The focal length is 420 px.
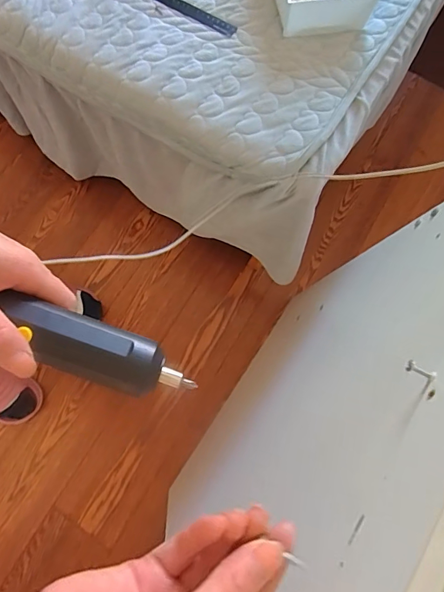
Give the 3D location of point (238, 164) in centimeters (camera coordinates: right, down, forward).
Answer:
(2.3, -19.4, 58.7)

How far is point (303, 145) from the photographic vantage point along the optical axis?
57.4 cm

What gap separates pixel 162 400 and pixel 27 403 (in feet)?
0.908

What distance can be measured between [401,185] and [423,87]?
0.362 meters

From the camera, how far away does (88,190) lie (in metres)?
1.000

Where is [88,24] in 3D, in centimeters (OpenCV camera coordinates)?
(-21.9, -44.6, 60.8)

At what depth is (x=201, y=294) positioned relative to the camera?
3.318 ft

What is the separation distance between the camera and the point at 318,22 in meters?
0.622

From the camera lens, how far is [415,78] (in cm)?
115.0

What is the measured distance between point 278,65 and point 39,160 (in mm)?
670

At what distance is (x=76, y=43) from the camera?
1.960 feet

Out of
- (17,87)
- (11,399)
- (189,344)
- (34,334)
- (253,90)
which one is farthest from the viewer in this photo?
(189,344)

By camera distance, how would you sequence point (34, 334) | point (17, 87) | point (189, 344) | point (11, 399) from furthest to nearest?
1. point (189, 344)
2. point (11, 399)
3. point (17, 87)
4. point (34, 334)

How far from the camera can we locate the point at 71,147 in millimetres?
836

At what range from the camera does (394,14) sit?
2.098 feet

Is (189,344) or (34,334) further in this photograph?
(189,344)

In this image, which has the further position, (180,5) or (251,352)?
(251,352)

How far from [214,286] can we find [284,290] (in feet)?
0.556

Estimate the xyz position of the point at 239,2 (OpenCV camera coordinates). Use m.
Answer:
(0.029, -0.495, 0.636)

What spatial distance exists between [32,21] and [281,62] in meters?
0.407

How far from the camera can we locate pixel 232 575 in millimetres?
225

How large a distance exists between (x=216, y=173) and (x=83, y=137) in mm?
329
